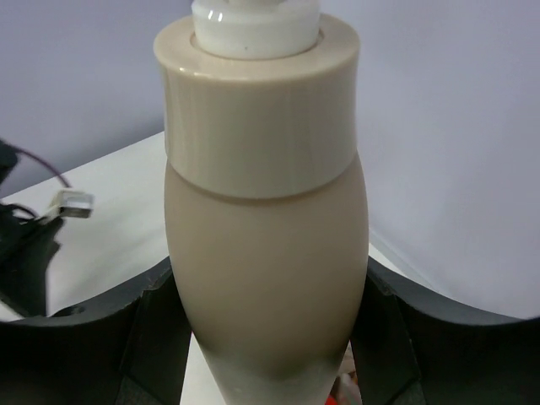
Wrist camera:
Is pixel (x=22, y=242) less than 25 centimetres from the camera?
No.
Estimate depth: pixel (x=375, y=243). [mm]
612 millimetres.
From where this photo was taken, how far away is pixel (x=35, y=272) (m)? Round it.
Around 0.39 metres.
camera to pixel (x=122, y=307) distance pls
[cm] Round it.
I'd estimate 8 centimetres.
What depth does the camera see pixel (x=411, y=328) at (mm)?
Close to 72 millimetres.
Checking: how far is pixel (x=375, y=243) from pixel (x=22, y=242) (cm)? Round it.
That's roughly 53 centimetres.
